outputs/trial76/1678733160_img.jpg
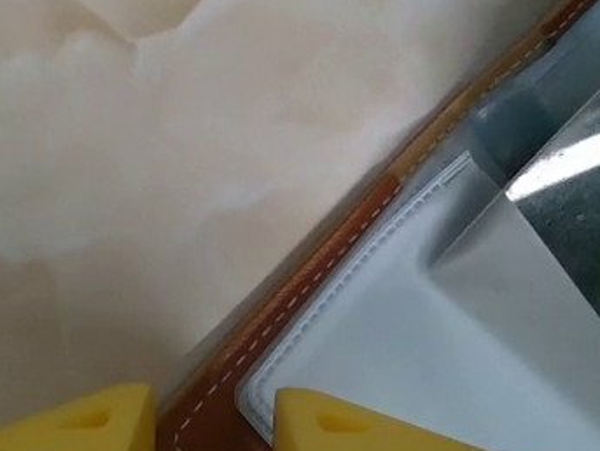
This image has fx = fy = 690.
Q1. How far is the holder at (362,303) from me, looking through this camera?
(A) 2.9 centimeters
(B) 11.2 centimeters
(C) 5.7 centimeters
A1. B

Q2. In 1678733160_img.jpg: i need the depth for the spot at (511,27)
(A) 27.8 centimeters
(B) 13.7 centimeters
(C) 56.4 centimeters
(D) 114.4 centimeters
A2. B

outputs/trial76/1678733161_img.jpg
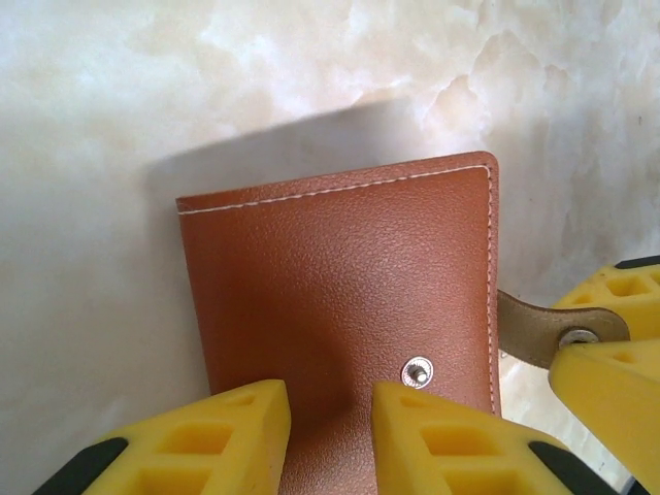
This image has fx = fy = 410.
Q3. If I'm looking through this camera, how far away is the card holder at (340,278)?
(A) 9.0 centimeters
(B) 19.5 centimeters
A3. A

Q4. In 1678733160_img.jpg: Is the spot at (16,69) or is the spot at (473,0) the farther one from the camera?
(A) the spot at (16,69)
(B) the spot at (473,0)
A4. B

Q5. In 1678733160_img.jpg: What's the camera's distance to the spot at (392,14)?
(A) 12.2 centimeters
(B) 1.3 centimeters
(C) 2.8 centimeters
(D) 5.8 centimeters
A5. A

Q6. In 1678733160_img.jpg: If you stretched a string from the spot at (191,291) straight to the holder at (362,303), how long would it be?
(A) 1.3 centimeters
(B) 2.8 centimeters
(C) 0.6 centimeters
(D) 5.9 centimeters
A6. B

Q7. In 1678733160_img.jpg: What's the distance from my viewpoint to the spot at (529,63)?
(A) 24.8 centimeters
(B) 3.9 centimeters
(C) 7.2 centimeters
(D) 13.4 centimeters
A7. D

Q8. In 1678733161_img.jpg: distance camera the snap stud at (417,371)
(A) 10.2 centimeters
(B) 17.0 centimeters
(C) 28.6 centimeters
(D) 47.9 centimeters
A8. A

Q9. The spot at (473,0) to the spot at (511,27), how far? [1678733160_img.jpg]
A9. 1.0 centimeters

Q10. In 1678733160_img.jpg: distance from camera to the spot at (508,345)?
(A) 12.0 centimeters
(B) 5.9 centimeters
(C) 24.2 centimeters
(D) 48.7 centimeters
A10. A

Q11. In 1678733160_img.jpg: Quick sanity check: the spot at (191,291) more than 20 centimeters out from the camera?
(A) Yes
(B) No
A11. B

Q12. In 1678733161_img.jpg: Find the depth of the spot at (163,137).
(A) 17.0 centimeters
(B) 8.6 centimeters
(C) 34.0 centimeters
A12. B

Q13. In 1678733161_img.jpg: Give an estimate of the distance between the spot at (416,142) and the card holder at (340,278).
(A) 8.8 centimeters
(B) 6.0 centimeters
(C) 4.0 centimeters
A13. B

